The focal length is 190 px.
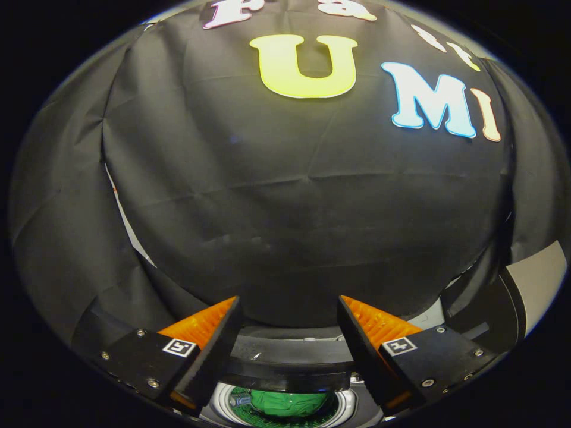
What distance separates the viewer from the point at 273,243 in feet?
2.11

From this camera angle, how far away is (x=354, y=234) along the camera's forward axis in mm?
633

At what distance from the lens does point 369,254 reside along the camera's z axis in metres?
0.66

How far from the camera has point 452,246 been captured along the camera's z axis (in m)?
0.60

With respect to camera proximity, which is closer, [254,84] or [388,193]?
[254,84]

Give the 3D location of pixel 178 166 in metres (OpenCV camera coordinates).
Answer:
(-0.302, -0.156, 0.478)

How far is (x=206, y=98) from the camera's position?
413 millimetres

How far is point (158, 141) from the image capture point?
421 millimetres

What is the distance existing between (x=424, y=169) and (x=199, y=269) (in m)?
0.87

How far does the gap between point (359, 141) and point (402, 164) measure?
16.6 cm

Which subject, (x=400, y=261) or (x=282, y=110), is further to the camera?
(x=400, y=261)

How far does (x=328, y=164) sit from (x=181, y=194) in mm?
440

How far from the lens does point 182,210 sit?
53.5cm

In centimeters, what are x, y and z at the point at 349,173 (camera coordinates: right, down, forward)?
(19.0, -14.2, 55.2)

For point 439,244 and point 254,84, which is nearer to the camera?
point 254,84

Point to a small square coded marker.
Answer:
(179, 347)

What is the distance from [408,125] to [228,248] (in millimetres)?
751

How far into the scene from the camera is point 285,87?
0.43 metres
